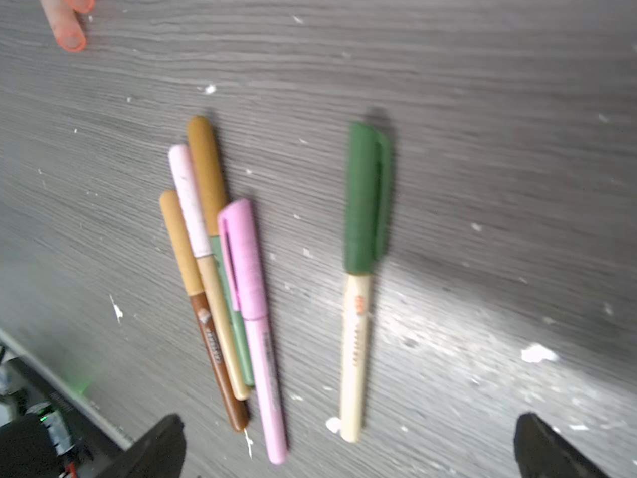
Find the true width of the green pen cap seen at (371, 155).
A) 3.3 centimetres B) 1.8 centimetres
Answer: B)
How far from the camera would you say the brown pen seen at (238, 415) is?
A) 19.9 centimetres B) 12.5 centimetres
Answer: A)
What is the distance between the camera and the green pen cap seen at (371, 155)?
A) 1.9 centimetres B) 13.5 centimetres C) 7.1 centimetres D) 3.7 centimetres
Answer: B)
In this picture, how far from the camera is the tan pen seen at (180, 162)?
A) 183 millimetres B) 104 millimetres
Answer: A)
